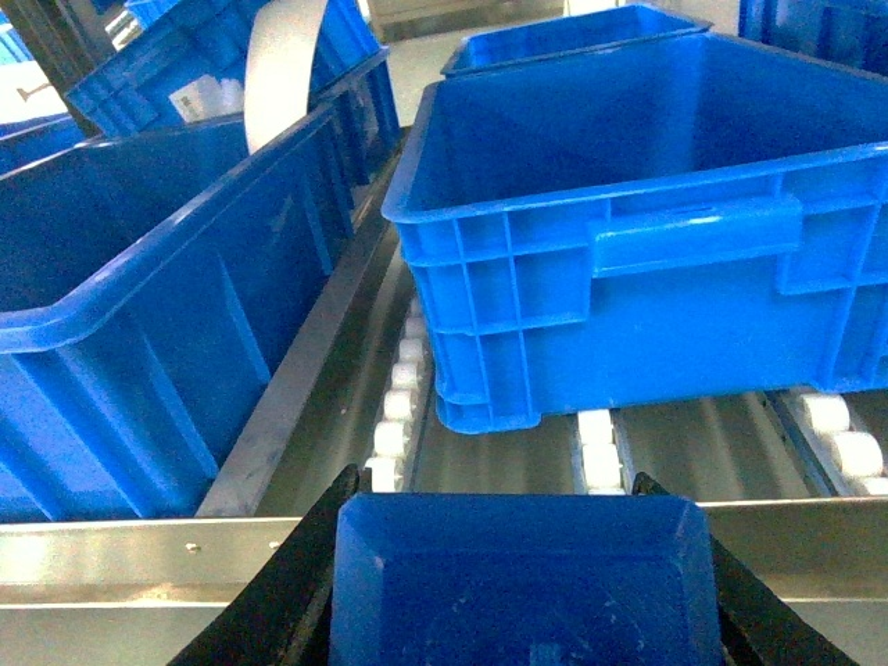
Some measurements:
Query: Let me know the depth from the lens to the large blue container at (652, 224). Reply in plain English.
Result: Approximately 11.1 inches.
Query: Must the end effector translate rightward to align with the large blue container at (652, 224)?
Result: Yes
